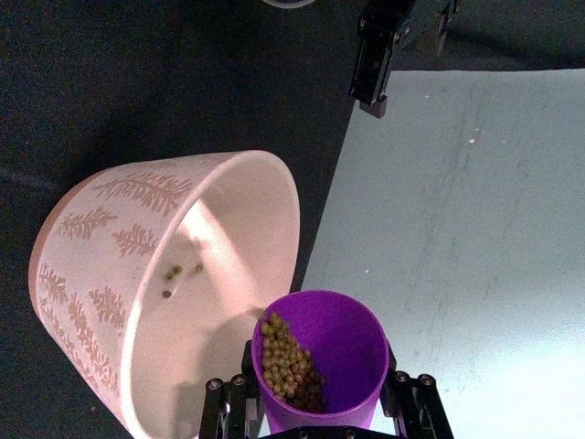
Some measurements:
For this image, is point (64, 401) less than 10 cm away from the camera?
nope
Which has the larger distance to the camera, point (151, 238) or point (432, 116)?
Depth comparison of point (151, 238) and point (432, 116): the farther is point (432, 116).
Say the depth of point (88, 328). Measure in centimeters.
The depth of point (88, 328) is 12.0 cm.
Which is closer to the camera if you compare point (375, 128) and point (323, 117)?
Comparing point (375, 128) and point (323, 117), the smaller distance from the camera belongs to point (323, 117).
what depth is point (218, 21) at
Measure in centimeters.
From the lens, point (218, 21) is about 22.4 cm away.
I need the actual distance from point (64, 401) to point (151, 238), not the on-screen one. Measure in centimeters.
Measured point to point, point (64, 401) and point (151, 238) are 14.1 cm apart.
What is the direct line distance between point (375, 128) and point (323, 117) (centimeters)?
Point (375, 128) and point (323, 117) sit about 42.8 cm from each other.
